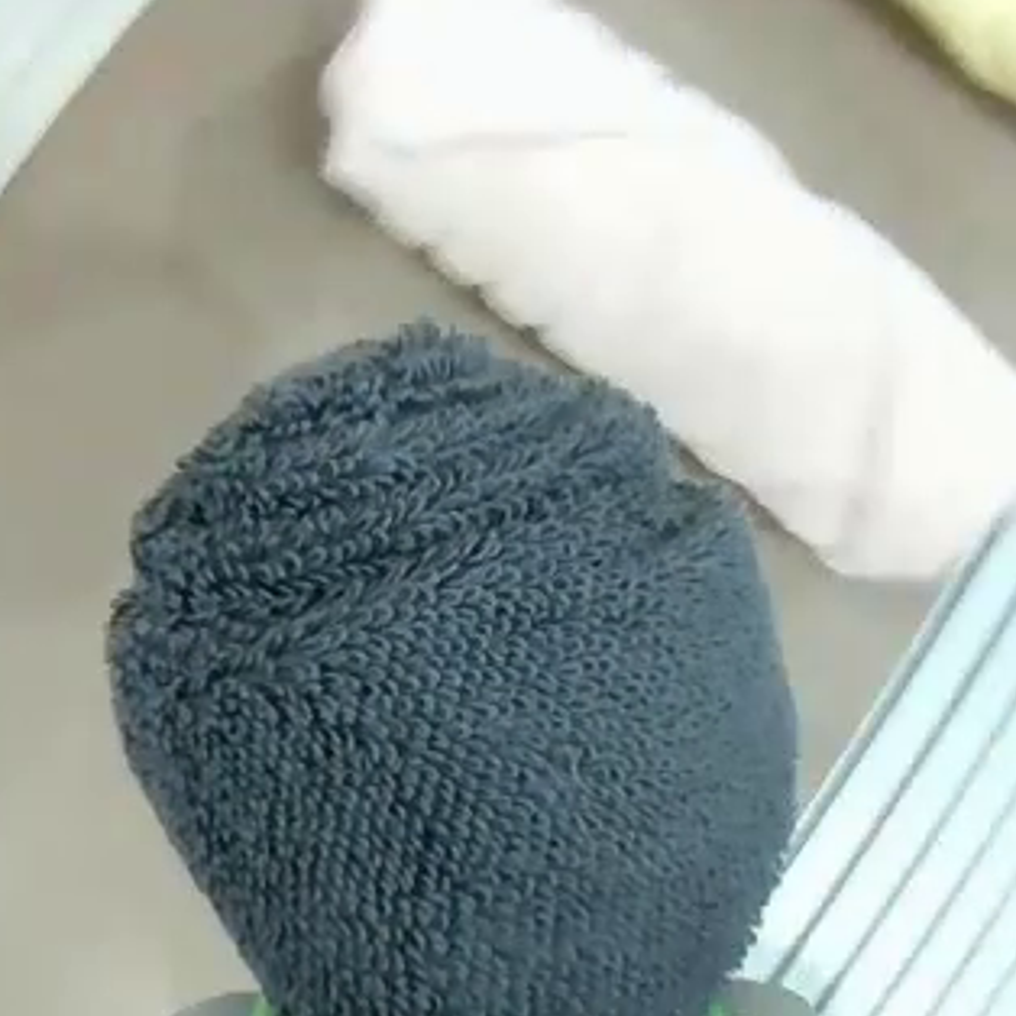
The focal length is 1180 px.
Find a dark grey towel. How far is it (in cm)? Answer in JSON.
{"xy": [454, 694], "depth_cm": 9.4}
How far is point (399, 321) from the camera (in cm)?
32.8
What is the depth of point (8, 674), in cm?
31.7
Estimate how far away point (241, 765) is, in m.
0.097
